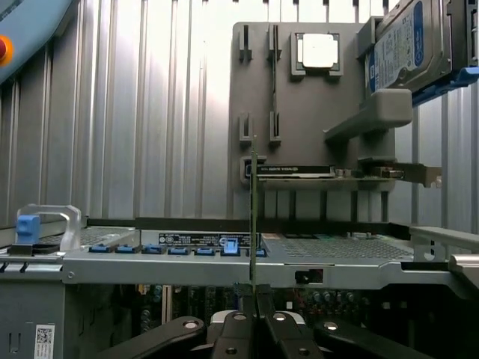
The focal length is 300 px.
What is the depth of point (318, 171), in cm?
29.7
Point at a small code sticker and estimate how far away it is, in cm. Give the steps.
Pixel: (44, 337)
Edges: (35, 341), (53, 342)
Span in the image = √((53 − 35)² + (342 − 341)²) = 18 px
Real span ≈ 1.2 cm
Depth = focal length × real span / span in the image = 300 × 1.2 / 18 = 20.0 cm
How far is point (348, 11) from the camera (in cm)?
38.8
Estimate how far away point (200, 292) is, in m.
0.352
